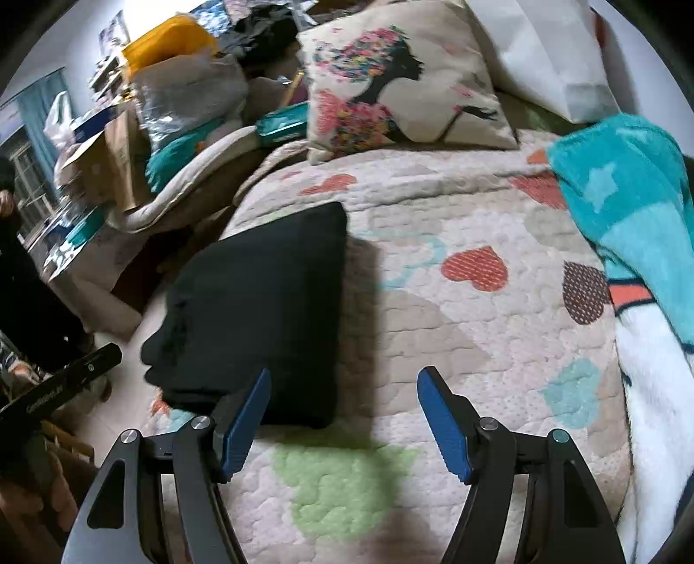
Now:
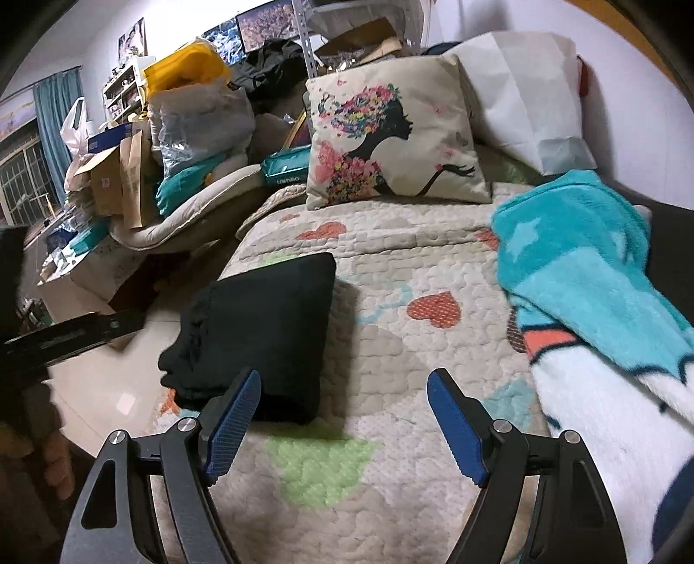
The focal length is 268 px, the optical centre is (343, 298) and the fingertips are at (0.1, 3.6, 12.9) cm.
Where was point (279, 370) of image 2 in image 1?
[283, 359]
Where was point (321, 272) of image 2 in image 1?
[329, 226]
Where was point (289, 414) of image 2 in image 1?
[299, 415]
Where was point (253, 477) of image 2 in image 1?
[257, 497]
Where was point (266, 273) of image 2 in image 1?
[261, 234]
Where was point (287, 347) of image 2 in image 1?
[291, 328]
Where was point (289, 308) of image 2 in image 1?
[292, 276]
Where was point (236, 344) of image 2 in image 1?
[225, 327]
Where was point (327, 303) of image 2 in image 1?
[340, 266]
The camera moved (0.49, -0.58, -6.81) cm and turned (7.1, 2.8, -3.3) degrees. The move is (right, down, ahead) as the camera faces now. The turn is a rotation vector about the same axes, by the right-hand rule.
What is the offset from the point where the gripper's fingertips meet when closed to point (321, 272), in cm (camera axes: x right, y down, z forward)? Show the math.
Same point in image 1: (329, 226)
Lens distortion: too large to triangulate
Depth ~ 29.9 cm
Right of the camera = (x - centre x) * depth / focal length = (321 - 343) * 29.9 / 268 = -2.5 cm
Down from the camera = (y - centre y) * depth / focal length = (272 - 298) * 29.9 / 268 = -2.9 cm
Offset = (right, down, depth) - fingertips = (-2.5, -2.9, 29.9) - (0.1, 3.6, 12.9) = (-2.6, -6.5, 17.0) cm
Between the fingers? no
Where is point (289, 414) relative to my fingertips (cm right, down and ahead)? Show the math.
Same point in image 1: (299, 415)
Lens distortion: small
Corrected for the turn = (299, 415) rotated by (-7.1, -2.8, 3.3) degrees = (274, 455)
Disparity in y = 455 - 414 = 41 px
Pixels from centre = 455 - 298 = 157 px
Depth = (focal length * move down - pixels from centre * move ahead) / disparity = (268 * (-0.58) - 157 * (-6.81)) / 41 = (-155.44 - (-1069.17)) / 41 = 913.73 / 41 = 22.3 cm
Right of the camera ~ -4.9 cm
Down from the camera ~ 10.5 cm
Offset = (right, down, depth) - fingertips = (-4.9, 10.5, 22.3) - (0.1, 3.6, 12.9) = (-5.0, 6.9, 9.4) cm
Between the fingers? no
